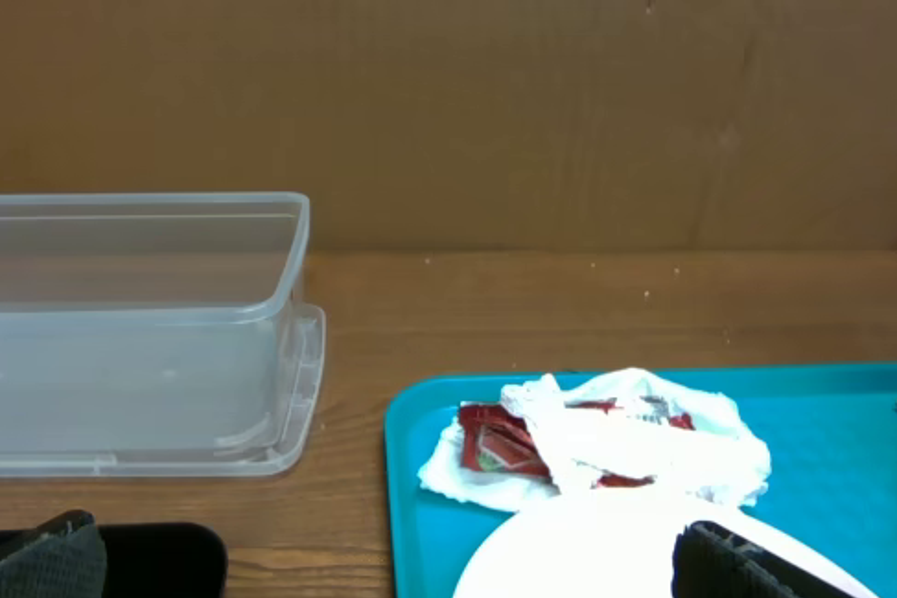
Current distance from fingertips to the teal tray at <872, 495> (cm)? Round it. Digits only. 35
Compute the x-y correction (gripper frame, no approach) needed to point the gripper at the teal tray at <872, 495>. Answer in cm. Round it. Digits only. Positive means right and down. (26, 15)
